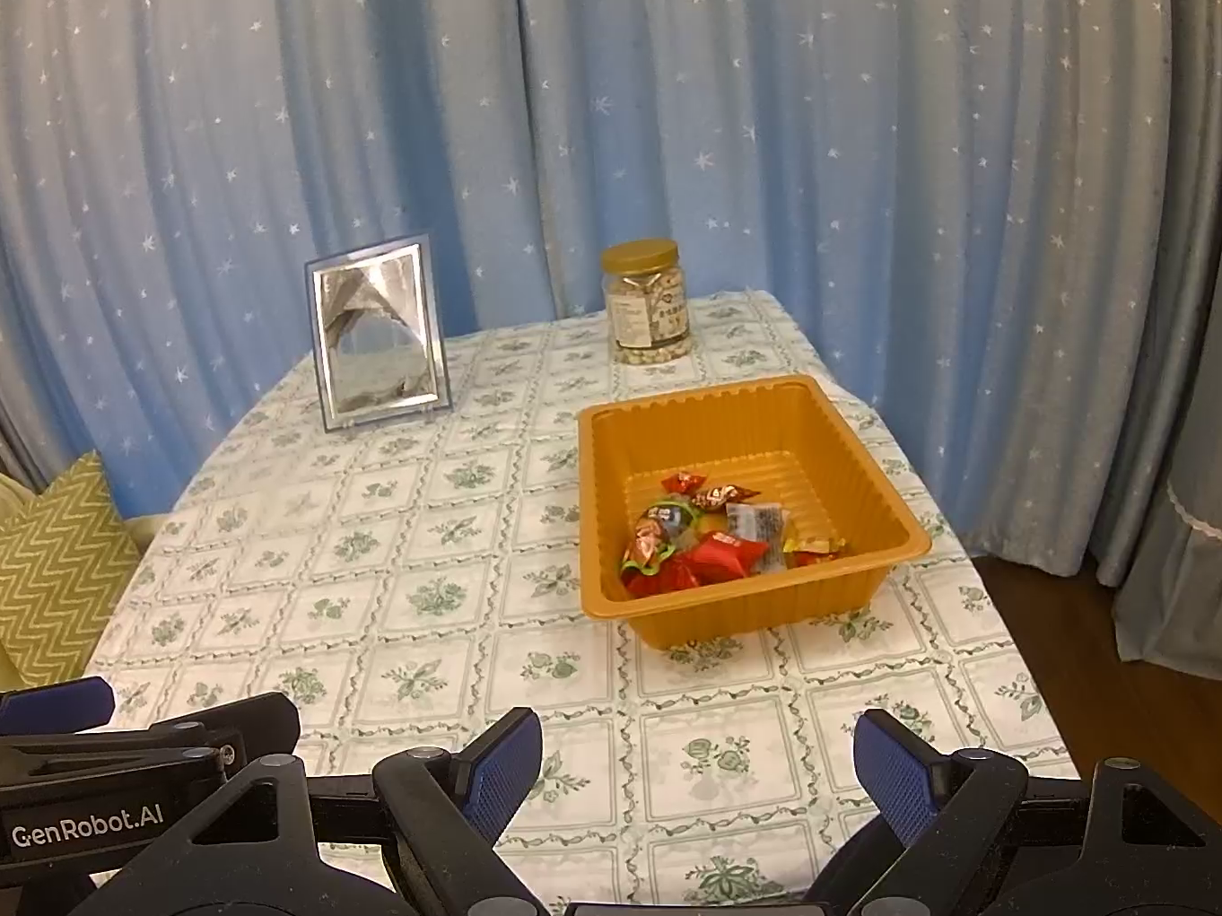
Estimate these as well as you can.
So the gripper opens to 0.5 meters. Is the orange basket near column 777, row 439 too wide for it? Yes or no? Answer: No.
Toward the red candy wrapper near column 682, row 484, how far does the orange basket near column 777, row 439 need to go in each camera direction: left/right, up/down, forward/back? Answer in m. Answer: Left: 0.085 meters, down: 0.047 meters, back: 0.049 meters.
